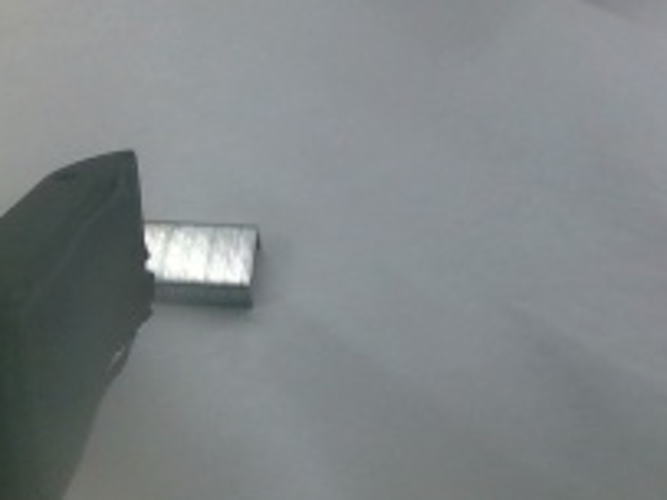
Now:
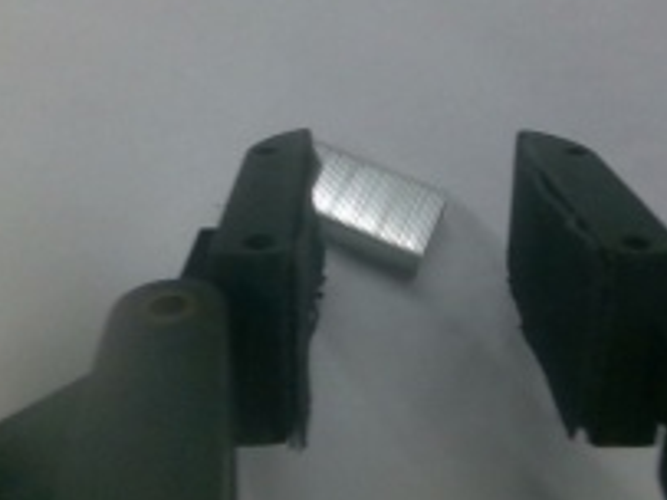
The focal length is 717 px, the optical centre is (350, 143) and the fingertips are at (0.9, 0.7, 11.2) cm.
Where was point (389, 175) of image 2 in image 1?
[203, 227]
